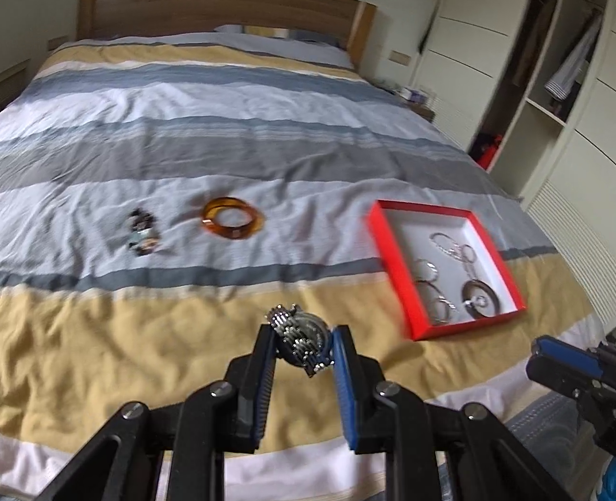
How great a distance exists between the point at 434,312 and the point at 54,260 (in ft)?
1.58

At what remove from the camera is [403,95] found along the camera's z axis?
1.76 meters

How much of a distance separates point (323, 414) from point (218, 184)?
343 mm

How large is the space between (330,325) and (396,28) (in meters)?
2.17

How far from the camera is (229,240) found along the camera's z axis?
35.3 centimetres

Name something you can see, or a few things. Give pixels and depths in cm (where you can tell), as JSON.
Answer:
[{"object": "bed", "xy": [70, 341], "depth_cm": 20.3}, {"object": "dark beaded bracelet", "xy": [143, 233]}, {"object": "silver metal watch", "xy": [299, 338], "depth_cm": 12.0}, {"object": "amber bangle", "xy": [231, 219]}]

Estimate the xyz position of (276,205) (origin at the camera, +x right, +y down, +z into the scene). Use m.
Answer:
(-0.045, -0.065, 0.422)

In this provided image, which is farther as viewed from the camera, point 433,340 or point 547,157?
point 547,157

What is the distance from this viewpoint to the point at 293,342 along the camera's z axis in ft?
0.39

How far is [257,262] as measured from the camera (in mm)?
339

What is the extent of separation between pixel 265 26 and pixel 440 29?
4.038ft

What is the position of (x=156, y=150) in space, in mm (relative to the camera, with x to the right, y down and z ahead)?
(-269, -179, 455)

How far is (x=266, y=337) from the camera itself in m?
0.11

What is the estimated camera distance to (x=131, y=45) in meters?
0.97

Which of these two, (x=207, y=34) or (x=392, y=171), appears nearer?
(x=392, y=171)

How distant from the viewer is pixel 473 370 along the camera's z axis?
29.6cm

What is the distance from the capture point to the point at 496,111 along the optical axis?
1344 millimetres
